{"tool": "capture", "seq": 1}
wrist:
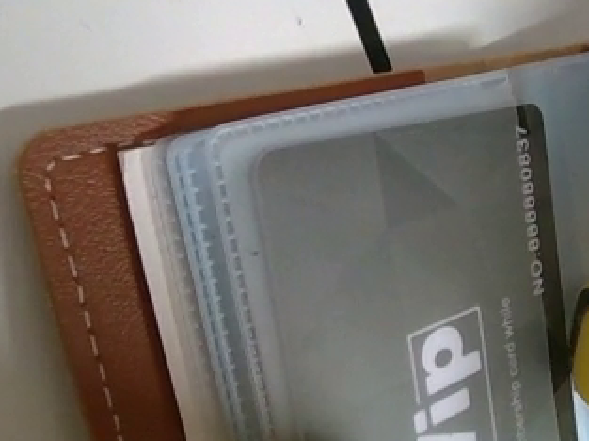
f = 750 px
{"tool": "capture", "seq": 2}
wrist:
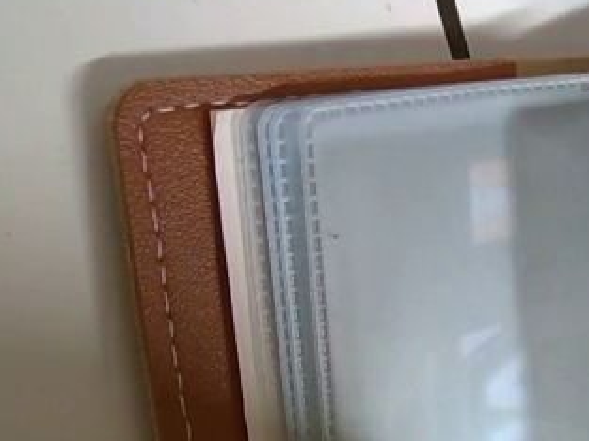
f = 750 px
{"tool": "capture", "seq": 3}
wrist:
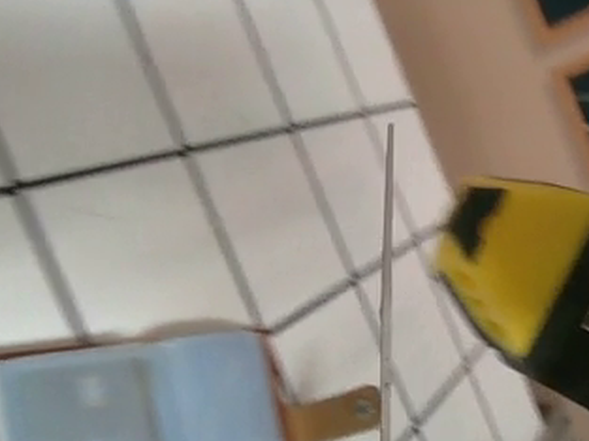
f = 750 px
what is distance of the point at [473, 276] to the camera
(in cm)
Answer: roughly 21.1 cm
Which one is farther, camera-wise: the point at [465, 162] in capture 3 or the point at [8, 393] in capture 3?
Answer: the point at [465, 162] in capture 3
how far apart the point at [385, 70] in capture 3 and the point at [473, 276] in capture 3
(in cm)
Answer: roughly 40.7 cm
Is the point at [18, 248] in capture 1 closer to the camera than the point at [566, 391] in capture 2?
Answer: yes
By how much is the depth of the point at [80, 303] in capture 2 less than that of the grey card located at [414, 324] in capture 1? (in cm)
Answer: 2.1 cm
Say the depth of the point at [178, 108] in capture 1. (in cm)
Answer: roughly 9.3 cm
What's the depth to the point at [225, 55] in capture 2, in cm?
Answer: roughly 8.9 cm
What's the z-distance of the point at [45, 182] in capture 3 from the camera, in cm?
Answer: roughly 30.5 cm
